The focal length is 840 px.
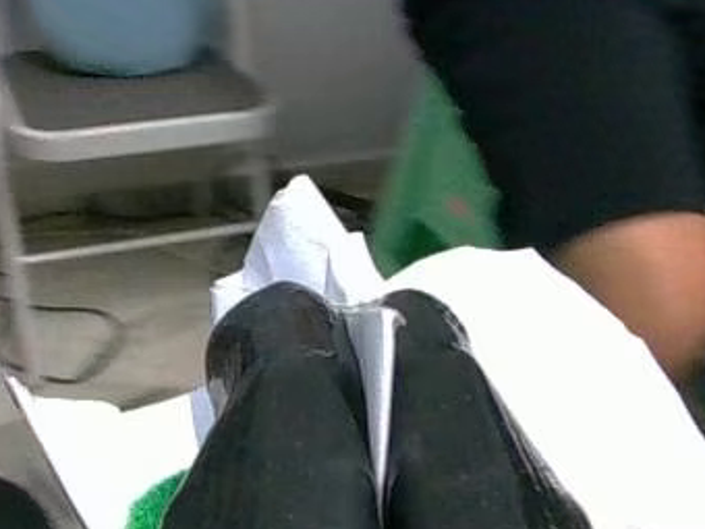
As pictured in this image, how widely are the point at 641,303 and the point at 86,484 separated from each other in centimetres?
57.9

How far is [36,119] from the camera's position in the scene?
3.555 ft

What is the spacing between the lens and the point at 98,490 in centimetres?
10.0

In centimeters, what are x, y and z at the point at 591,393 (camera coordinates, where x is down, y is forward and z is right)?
(1.7, 11.3, 3.1)

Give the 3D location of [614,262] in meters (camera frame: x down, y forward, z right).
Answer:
(-0.001, 0.638, 0.190)

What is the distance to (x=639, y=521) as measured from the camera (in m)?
0.104

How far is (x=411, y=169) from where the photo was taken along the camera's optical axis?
40.66 inches

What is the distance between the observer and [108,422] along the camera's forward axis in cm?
10.8

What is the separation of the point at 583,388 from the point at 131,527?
0.060 m

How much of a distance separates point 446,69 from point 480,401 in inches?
31.22

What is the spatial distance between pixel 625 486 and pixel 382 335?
0.155 feet

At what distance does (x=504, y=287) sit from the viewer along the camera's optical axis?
121 millimetres

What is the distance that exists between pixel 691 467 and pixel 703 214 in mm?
605

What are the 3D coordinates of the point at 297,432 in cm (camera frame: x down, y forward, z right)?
(1.3, 6.4, -0.4)

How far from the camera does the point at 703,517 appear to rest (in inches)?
4.23

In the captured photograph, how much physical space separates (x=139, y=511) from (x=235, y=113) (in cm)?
108.5

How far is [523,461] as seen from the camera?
0.068 m

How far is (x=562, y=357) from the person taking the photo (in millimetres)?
115
